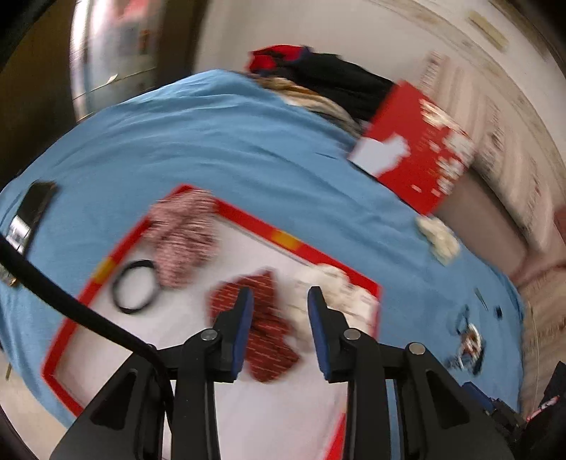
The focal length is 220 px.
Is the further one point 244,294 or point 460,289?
point 460,289

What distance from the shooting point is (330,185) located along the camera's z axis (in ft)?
1.156

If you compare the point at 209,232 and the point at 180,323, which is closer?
the point at 180,323

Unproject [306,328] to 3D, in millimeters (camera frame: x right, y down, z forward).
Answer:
(23, 84, 186)

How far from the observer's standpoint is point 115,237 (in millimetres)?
187

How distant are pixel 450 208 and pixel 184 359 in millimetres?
671

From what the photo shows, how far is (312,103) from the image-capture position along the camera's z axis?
49.0cm

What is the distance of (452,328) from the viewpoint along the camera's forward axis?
27.4 centimetres

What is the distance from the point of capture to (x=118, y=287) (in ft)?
0.520

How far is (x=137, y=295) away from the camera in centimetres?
16.4

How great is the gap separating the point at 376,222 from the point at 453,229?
0.376 m

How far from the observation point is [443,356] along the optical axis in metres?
0.238

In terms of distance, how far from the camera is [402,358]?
62 mm

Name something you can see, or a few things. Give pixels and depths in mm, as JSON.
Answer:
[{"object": "red-rimmed white tray", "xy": [248, 220], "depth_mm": 233}]

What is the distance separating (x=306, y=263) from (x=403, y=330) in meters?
0.168

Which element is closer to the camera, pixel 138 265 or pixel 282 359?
pixel 282 359

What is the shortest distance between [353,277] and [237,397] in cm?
17.2

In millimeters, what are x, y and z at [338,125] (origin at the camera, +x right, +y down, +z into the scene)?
(144, -284, 488)
